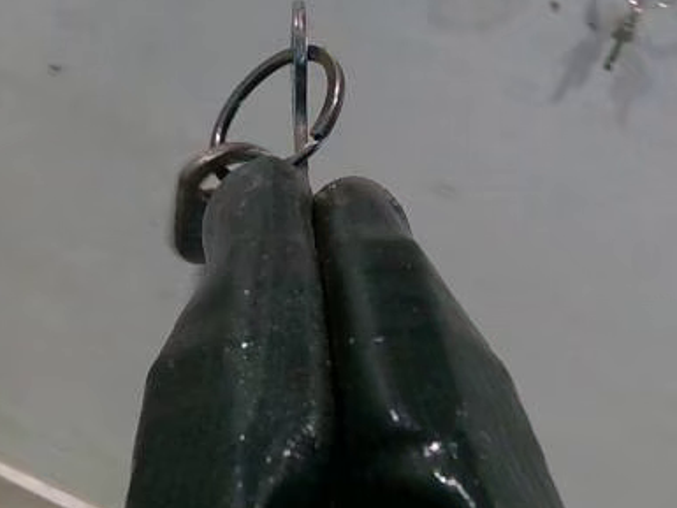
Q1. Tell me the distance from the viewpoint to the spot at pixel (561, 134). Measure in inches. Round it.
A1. 24 inches.

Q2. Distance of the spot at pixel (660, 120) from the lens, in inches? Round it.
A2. 24 inches.

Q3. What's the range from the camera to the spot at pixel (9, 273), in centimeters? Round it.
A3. 79 centimeters.

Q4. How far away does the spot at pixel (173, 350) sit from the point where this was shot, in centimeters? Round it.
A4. 7 centimeters.

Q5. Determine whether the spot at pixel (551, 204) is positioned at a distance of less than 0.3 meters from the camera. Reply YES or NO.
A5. NO.

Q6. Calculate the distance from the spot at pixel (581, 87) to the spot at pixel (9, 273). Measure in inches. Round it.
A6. 25 inches.

